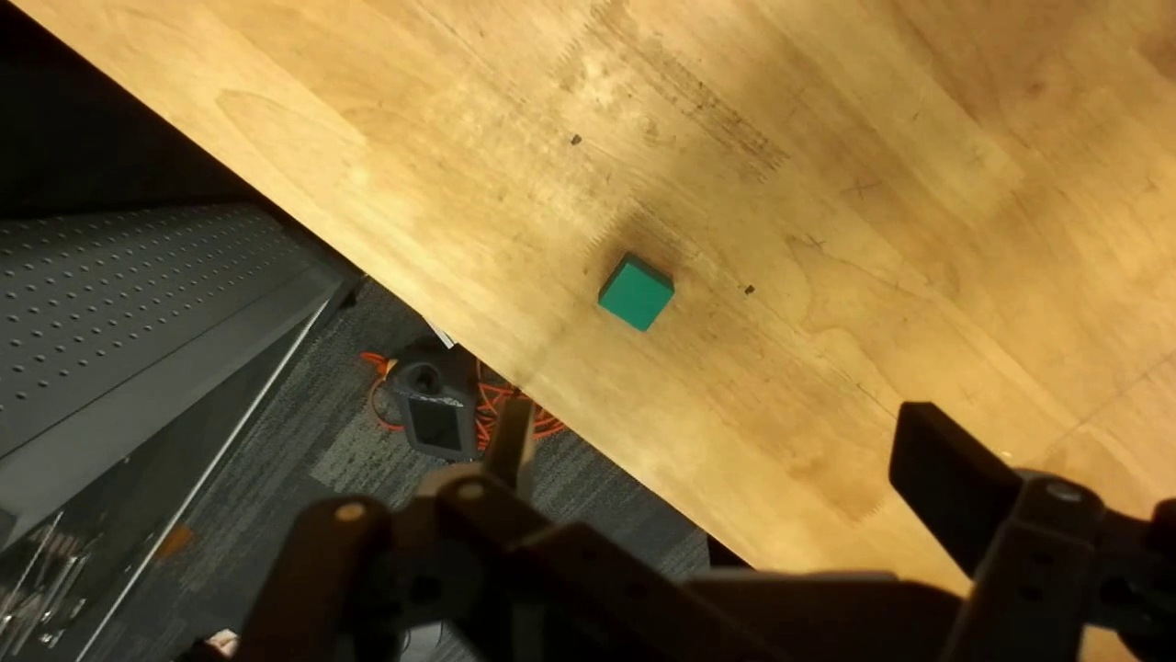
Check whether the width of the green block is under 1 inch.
No.
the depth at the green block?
15.6 inches.
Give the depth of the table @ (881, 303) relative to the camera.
16.3 inches.
